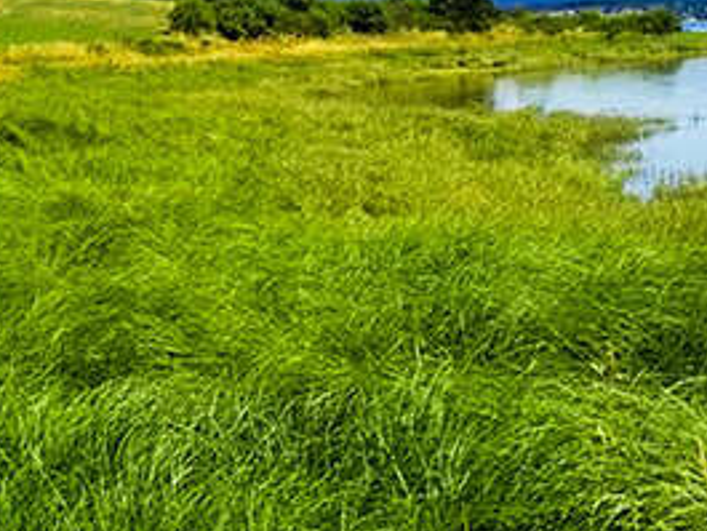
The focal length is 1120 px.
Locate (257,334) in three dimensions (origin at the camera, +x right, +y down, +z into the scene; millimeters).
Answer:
(-701, 492, 8115)

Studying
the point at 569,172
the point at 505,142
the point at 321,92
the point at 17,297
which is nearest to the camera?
the point at 17,297

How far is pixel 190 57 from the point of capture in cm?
6223

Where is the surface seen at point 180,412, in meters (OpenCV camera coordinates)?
(-1.01, 0.84, 6.52)

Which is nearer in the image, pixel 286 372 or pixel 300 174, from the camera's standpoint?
pixel 286 372

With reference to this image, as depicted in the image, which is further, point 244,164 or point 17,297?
point 244,164

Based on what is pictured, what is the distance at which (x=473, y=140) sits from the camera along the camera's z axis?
28.8m

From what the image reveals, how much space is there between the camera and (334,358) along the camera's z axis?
7.64 metres

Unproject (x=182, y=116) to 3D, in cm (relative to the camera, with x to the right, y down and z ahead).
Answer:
(-429, -375, 2763)

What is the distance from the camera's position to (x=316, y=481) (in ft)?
19.0

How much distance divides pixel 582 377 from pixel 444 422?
1946mm

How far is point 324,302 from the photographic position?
9.02 m

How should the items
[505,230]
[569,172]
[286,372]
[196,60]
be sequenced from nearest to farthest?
[286,372] → [505,230] → [569,172] → [196,60]

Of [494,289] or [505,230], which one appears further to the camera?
[505,230]

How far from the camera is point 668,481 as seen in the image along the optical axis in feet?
18.4

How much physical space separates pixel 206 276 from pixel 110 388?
307cm

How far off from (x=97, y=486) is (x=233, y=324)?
2.80 meters

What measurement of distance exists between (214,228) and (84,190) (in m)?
2.53

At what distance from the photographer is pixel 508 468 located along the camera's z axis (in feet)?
18.6

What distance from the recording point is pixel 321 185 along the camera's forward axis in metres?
19.2

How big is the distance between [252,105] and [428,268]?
24.7 m

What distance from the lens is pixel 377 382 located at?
6811 mm

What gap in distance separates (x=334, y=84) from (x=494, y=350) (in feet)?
139
